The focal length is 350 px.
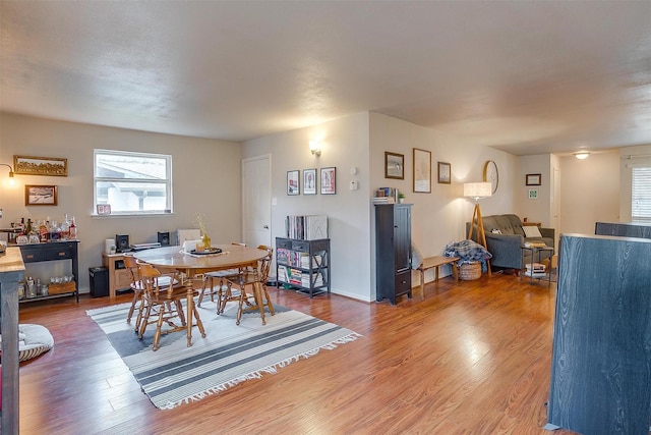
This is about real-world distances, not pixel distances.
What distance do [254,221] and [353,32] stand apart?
4.52m

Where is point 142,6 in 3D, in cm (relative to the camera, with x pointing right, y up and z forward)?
(-103, 119, 199)

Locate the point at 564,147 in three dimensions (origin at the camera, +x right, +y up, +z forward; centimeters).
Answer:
(490, 144, 723)

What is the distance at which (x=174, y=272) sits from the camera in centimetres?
329

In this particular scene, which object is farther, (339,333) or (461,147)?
(461,147)

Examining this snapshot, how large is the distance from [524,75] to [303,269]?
11.0 feet

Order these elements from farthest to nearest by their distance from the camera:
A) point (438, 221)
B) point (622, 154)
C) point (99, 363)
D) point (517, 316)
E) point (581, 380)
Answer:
point (622, 154)
point (438, 221)
point (517, 316)
point (99, 363)
point (581, 380)

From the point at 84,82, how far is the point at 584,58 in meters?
4.26

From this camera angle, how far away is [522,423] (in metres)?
2.05

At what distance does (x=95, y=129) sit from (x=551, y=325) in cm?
627

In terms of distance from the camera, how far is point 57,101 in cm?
380

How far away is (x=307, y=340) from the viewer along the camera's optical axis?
127 inches

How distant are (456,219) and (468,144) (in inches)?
55.9

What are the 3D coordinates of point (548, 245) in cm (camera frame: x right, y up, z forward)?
(457, -56, 721)

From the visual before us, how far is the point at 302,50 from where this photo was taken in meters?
2.59

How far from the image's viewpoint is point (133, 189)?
548cm

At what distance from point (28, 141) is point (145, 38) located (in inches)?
135

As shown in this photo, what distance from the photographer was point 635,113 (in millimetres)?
4508

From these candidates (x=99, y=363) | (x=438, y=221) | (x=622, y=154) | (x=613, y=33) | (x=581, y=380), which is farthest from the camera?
(x=622, y=154)

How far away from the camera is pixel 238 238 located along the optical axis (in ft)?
21.8

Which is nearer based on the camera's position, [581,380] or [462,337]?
[581,380]

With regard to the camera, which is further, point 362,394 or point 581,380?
point 362,394

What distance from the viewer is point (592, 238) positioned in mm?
1920
